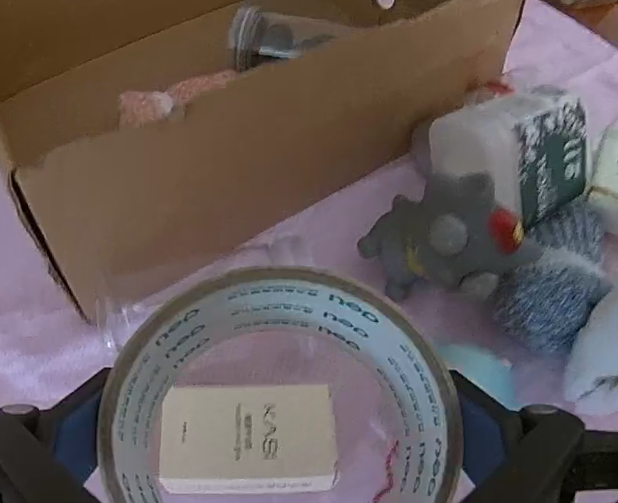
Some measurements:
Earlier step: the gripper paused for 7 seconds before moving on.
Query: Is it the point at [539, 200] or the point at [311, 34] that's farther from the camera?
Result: point at [311, 34]
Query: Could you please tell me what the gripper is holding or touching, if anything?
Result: A roll of tape
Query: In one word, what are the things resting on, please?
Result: Cloth
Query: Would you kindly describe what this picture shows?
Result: A gripper has a large roll of tape between its fingers above a pink cloth, with a small cream box marked KASI seen through the roll, an open cardboard box behind it, and a grey plush toy and other small items to the right.
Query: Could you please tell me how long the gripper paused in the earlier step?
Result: The gripper paused for 7 seconds.
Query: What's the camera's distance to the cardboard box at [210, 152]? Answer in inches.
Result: 8.9
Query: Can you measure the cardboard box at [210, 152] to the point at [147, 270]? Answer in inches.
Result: 2.6
